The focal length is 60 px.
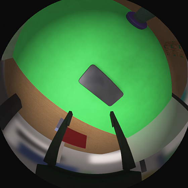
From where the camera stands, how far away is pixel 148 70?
0.534 ft

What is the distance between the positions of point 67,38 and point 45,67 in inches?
5.23

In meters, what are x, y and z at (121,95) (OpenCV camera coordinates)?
(0.100, 0.004, 0.204)

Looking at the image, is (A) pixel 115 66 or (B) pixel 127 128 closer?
(A) pixel 115 66

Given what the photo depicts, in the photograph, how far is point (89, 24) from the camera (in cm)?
10.4

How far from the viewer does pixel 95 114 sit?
0.26m

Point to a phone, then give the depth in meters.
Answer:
(100,85), 0.191 meters

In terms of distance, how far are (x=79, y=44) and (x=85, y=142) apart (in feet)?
6.17

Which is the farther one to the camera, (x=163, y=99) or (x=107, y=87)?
(x=163, y=99)

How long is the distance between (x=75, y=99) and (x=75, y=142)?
1541mm

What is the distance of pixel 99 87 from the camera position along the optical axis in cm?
19.4

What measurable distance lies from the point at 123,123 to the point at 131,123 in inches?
2.47

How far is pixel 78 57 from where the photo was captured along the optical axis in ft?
0.52

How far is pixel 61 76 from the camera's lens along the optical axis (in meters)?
0.19

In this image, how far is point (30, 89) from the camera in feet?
2.89

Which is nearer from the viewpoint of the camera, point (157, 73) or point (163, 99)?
point (157, 73)

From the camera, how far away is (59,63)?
0.542 ft

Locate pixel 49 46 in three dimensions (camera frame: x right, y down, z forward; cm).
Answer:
(-15.7, -17.0, 13.2)
